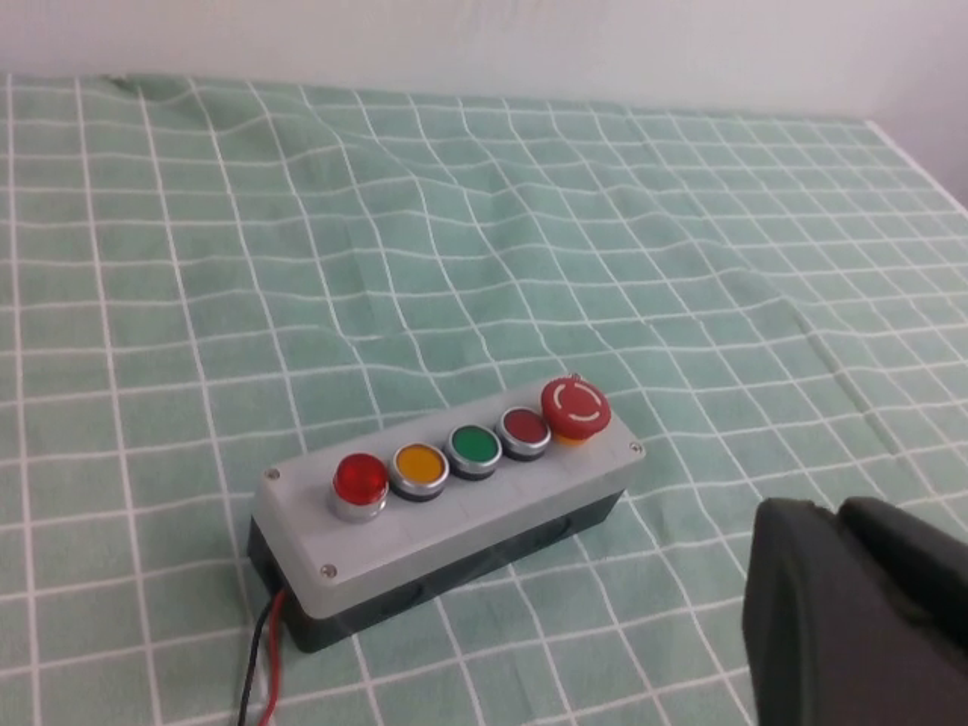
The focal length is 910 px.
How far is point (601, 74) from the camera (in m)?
0.90
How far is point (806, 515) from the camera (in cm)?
11.0
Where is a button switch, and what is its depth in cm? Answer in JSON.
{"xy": [472, 446], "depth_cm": 45.3}
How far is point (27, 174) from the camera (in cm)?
63.0
